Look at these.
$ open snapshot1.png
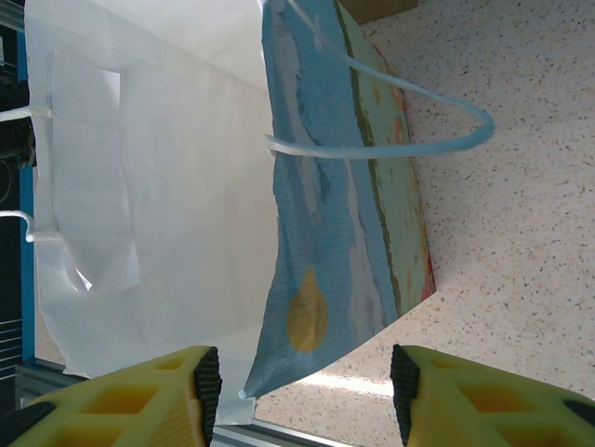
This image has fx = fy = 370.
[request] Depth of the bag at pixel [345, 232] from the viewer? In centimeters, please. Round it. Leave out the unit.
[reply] 17
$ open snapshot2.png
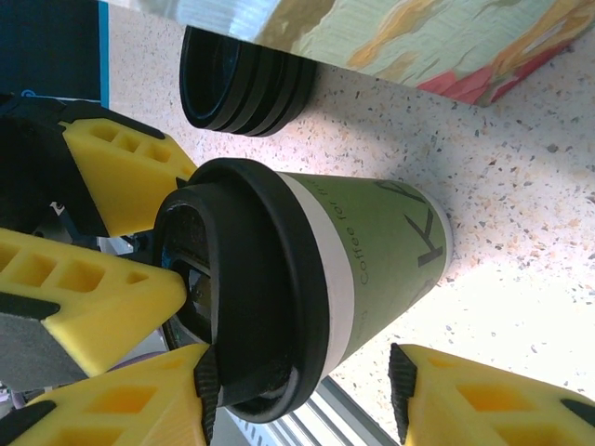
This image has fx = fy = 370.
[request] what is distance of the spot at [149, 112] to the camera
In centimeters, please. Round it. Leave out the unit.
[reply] 44
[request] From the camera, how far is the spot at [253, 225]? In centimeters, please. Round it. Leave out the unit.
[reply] 10
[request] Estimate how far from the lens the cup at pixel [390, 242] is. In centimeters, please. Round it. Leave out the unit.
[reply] 13
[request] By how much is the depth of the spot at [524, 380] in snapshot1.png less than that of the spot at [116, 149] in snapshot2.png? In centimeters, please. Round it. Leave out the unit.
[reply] 7
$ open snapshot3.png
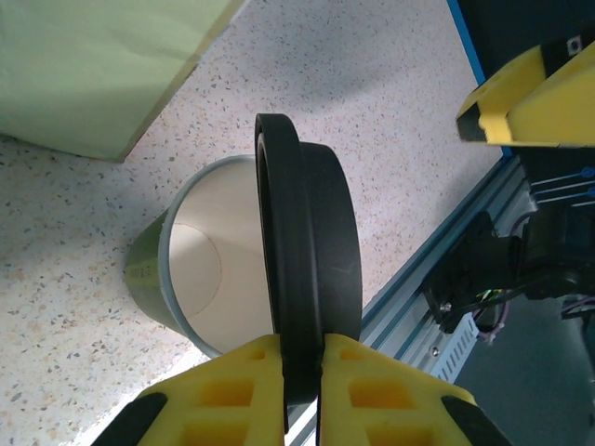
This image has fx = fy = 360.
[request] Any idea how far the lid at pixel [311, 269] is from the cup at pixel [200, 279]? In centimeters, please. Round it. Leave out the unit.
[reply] 18
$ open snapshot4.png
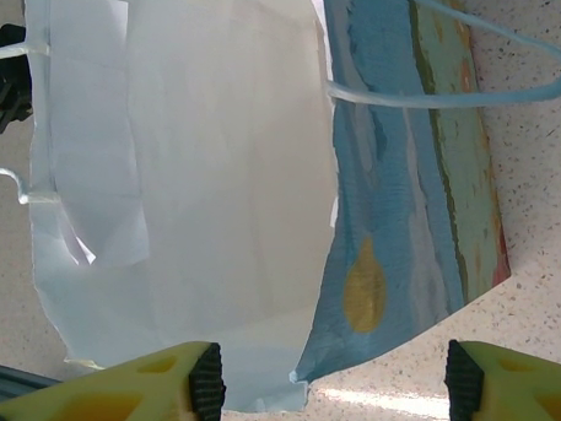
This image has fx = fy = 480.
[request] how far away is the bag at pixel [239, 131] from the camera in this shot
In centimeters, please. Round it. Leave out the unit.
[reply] 31
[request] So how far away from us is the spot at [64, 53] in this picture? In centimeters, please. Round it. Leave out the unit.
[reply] 22
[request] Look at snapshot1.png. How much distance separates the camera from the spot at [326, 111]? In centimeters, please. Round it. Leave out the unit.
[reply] 18
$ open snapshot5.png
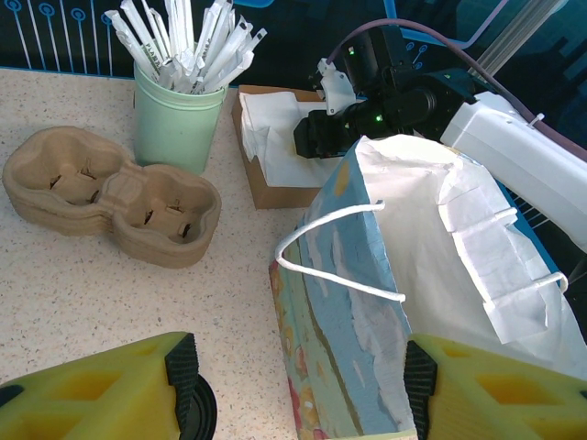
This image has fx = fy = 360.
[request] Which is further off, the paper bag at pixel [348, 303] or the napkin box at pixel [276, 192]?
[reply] napkin box
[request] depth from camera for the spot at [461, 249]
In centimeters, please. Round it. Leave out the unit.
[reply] 32
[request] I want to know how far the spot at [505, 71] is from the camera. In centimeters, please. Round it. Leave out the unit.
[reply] 80
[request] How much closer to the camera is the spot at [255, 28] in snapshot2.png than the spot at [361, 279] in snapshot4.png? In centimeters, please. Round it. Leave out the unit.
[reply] 6
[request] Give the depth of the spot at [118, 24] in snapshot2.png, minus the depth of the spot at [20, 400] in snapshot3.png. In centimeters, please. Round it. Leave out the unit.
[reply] 30
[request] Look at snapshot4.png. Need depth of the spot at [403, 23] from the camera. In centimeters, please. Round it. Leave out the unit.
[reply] 22
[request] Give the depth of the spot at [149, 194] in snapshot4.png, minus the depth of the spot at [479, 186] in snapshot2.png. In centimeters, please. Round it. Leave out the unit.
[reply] 8
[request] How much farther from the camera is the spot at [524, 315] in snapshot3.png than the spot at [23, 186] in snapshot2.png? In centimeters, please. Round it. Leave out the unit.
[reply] 41
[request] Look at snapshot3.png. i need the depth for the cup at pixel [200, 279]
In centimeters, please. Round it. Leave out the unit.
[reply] 24
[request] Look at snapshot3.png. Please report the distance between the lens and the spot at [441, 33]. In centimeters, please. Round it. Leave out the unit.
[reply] 54
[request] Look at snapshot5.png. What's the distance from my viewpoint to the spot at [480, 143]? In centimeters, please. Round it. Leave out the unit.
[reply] 34
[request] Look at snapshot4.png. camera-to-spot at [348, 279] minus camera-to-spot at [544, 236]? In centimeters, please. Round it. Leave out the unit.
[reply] -19
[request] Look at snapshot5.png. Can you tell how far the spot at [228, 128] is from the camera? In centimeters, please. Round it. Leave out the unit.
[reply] 60
